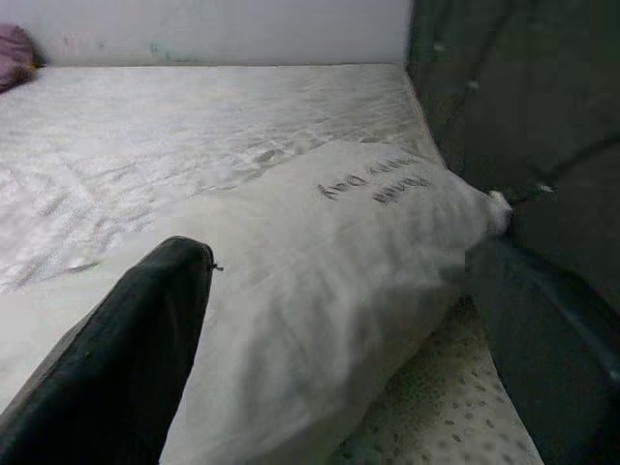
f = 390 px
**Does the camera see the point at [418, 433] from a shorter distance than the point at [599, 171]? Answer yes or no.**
No

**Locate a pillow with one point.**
[320, 252]

